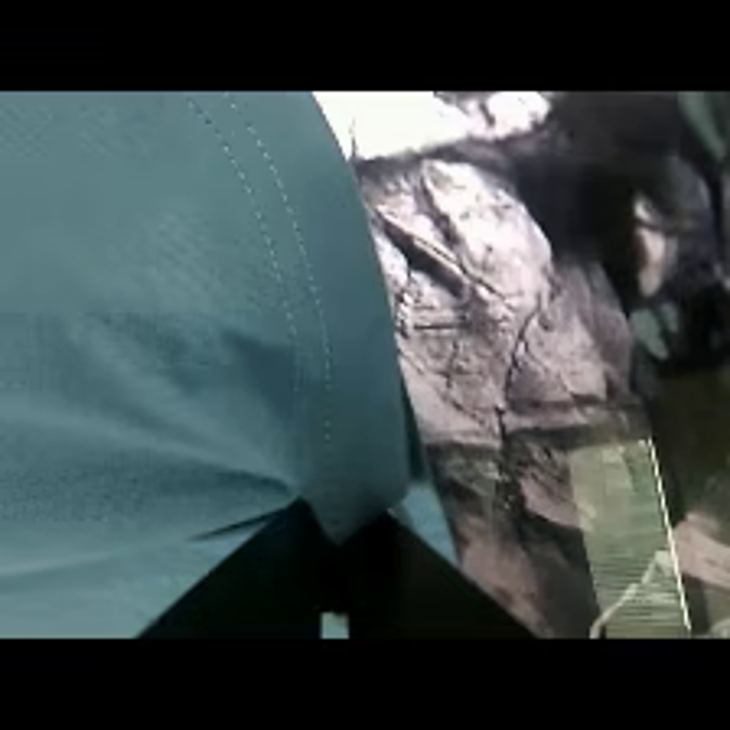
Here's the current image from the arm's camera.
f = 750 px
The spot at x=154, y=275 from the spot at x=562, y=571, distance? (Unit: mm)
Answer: 148 millimeters
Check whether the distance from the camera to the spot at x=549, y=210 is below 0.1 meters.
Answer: No
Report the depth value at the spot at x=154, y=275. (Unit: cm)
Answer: 17.9 centimeters
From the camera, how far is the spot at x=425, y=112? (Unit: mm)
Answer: 154 millimeters
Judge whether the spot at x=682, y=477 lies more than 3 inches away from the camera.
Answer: Yes
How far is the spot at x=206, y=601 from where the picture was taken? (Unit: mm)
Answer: 107 millimeters
